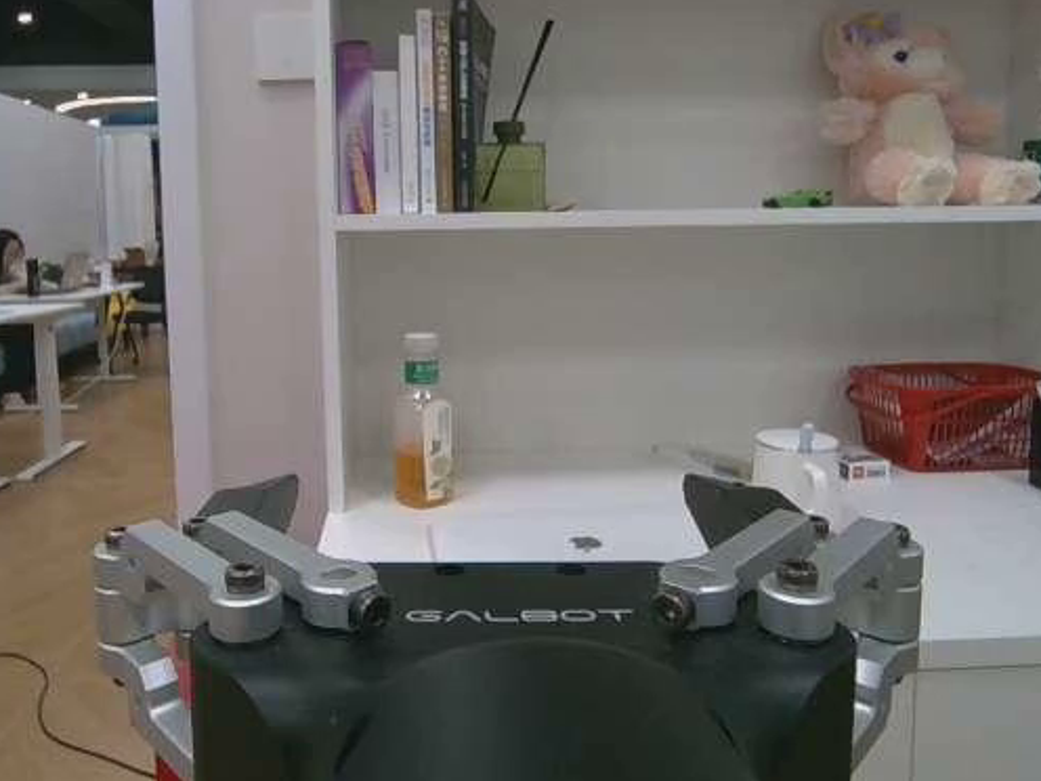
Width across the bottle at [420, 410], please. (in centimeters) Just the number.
6.6
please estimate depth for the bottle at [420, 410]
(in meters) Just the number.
0.950
